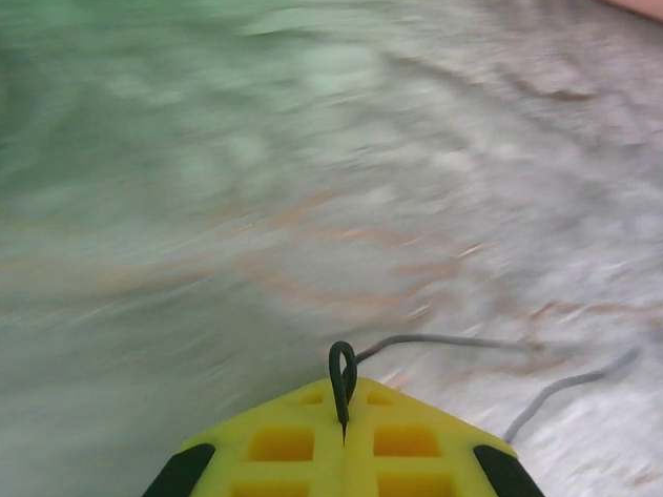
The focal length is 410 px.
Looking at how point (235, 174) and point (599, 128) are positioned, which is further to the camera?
point (599, 128)

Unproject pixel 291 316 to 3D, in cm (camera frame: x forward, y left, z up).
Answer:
(9.9, 1.0, -1.6)

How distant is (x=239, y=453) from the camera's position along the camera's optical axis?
2.44 inches

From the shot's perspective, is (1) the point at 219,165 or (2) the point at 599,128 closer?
(1) the point at 219,165

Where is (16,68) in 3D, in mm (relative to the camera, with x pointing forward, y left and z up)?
(90, 69, 39)

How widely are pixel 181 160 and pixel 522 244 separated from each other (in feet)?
0.323

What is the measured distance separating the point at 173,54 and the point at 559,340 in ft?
0.434

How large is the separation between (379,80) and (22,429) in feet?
0.385

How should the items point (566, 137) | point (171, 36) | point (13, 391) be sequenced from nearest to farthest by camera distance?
point (13, 391), point (171, 36), point (566, 137)

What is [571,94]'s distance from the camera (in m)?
0.140

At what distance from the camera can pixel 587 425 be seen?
4.69 inches

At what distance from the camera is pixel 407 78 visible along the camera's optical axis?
4.75 inches

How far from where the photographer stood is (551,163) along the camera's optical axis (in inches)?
5.19

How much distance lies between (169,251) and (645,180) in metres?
0.159

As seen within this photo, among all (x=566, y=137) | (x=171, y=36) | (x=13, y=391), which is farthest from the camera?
(x=566, y=137)

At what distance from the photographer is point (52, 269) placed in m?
0.086

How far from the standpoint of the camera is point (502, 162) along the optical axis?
0.413 ft

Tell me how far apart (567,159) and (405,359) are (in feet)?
0.289

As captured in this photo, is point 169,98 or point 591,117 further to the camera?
point 591,117

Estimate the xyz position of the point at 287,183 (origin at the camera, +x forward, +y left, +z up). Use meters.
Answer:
(0.104, 0.011, 0.016)

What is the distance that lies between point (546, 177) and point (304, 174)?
0.080 metres

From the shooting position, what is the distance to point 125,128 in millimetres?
95

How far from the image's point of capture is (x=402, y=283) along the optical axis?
109 millimetres
